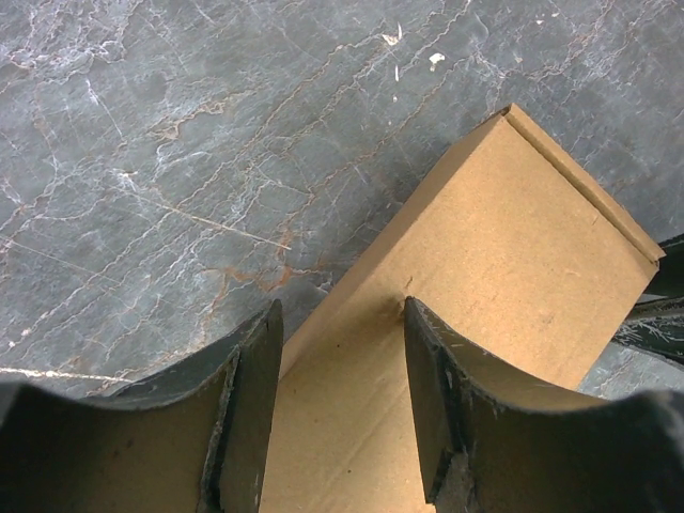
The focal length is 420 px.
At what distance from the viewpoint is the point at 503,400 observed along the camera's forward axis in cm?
6.1

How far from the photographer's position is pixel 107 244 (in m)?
0.18

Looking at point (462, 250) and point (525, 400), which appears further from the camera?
point (462, 250)

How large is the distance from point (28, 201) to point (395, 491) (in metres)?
0.19

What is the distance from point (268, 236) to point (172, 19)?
11.0cm

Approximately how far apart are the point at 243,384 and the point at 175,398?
0.082 ft

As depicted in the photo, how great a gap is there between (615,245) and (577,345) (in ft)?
0.14

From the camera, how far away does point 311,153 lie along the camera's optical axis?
200 millimetres

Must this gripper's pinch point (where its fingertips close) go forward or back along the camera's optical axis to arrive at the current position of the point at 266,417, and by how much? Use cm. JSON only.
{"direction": "back", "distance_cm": 3.2}

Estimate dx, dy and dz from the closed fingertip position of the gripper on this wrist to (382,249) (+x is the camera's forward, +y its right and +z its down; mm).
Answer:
(12, 15, -23)

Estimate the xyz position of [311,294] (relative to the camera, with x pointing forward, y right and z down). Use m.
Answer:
(0.196, -0.017, 0.017)

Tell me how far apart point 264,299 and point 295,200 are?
49 millimetres

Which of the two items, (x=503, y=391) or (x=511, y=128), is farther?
(x=511, y=128)

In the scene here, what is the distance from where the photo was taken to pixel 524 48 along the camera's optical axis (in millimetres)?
222

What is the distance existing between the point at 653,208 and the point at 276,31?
22.2 centimetres

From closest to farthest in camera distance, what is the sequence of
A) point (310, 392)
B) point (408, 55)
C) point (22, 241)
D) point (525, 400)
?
point (525, 400)
point (310, 392)
point (22, 241)
point (408, 55)

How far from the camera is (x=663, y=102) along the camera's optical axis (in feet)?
0.77

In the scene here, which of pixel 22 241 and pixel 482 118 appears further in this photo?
pixel 482 118

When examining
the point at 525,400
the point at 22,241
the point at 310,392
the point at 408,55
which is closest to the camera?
the point at 525,400

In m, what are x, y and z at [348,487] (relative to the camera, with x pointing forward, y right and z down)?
(0.145, 0.000, 0.080)

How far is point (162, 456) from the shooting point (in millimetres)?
54

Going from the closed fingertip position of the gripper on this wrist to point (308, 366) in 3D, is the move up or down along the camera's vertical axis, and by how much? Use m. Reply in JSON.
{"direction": "down", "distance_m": 0.018}

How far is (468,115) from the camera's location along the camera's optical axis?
0.21m

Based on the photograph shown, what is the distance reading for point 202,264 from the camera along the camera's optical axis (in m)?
0.19

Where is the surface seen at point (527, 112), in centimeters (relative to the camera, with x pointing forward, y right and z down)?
(22.0, 9.4, -7.7)

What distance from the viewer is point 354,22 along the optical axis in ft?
0.68

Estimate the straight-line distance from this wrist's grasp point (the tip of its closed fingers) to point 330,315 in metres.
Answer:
0.005
